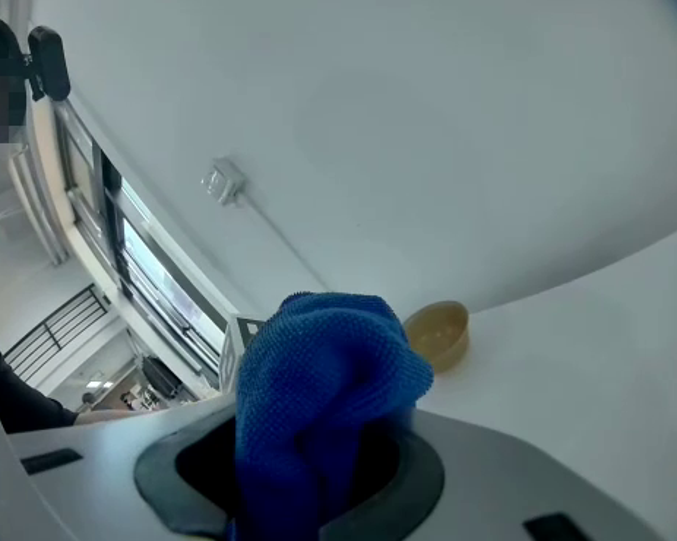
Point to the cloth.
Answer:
(316, 396)

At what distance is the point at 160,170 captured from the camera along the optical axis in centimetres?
53.0

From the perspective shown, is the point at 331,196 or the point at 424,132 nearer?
the point at 424,132

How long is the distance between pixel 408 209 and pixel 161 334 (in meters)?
4.034

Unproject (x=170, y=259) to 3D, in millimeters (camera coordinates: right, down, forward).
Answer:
(-1279, -103, 1393)

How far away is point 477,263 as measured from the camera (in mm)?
366

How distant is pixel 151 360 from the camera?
2.570m

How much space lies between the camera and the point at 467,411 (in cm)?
21.2

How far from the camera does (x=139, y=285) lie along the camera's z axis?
6.993ft

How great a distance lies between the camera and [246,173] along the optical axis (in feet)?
1.477

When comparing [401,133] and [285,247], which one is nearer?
[401,133]

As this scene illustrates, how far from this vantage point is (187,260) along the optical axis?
4.568 feet

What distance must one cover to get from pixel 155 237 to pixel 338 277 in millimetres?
1668

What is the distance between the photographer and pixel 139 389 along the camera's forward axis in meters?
2.691

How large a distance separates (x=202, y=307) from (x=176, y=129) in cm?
140.7

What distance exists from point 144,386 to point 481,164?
4970 millimetres

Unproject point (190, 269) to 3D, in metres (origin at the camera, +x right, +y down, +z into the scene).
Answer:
(-1.107, -0.018, 1.434)
